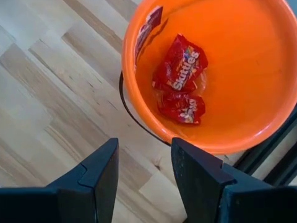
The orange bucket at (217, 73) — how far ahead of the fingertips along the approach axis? 7.4 in
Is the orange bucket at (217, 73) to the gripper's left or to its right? Right
